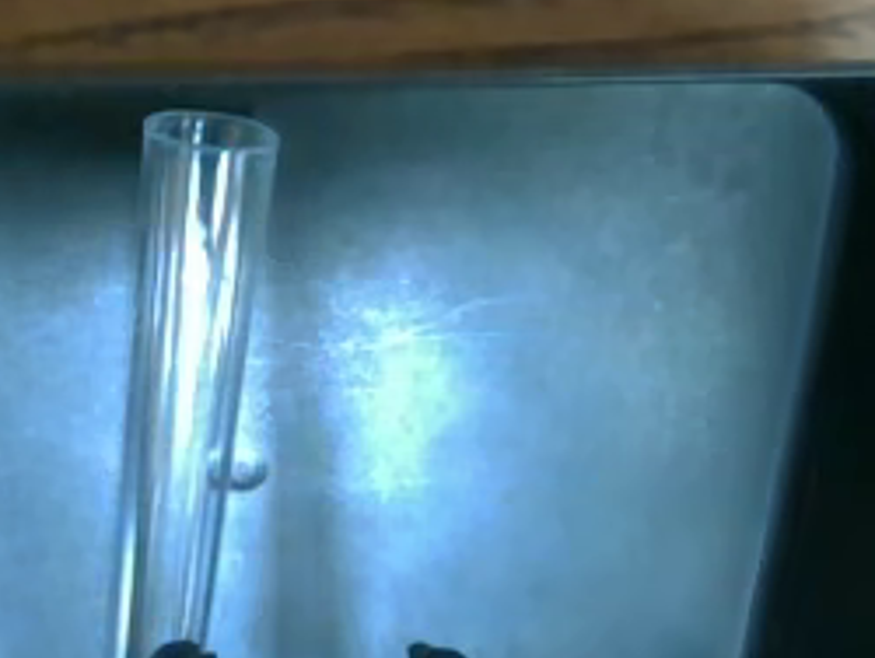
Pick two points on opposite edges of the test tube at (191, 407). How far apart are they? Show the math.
Actual size ≈ 1.5 cm
Edge pixels: (130, 403), (234, 410)
Apparent size = √((234 - 130)² + (410 - 403)²) = 104 px
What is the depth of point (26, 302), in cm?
15.8
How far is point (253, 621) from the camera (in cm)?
18.0
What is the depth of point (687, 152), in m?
0.152
